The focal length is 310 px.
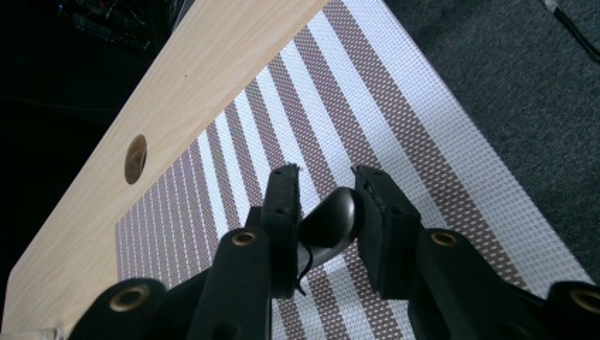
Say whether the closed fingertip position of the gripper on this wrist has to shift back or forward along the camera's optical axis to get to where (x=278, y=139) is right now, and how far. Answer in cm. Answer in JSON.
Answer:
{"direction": "forward", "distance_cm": 6.1}

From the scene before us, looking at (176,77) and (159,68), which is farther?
(159,68)

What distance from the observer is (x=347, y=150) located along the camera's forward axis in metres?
0.14

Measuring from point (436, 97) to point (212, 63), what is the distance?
173 mm

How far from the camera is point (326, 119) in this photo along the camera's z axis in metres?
0.15

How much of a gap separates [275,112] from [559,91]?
0.70 meters

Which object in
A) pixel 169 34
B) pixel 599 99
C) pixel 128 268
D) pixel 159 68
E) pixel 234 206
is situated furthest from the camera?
pixel 169 34

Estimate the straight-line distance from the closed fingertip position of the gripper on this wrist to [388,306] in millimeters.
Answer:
52

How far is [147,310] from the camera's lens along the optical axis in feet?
0.18

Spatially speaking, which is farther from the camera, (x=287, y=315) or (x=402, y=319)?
(x=287, y=315)

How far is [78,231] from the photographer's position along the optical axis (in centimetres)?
37.4

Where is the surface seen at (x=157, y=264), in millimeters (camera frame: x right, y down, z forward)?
(-109, 72, 237)

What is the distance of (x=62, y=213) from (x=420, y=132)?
0.50m

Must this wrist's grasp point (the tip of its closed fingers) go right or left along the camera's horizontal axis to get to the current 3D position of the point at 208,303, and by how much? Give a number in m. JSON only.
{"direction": "left", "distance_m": 0.025}

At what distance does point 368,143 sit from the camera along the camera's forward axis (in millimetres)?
136

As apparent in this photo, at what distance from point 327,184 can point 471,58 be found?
758 millimetres

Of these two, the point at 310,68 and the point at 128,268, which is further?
the point at 128,268

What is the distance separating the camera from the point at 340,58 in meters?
0.15

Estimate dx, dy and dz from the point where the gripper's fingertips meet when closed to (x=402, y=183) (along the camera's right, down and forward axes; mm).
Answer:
(32, -3, 10)

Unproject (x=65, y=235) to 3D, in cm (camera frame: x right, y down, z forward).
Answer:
(-31.0, 8.7, 40.5)

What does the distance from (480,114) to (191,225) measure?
707 millimetres

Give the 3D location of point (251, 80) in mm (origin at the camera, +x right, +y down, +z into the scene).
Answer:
(-31, -59, 199)

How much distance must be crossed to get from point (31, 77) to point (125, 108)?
1.43 metres

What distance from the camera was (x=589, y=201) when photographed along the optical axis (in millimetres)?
556

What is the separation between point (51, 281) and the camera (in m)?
0.41

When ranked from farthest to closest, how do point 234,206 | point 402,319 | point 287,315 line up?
1. point 234,206
2. point 287,315
3. point 402,319

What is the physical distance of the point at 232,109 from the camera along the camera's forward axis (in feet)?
0.68
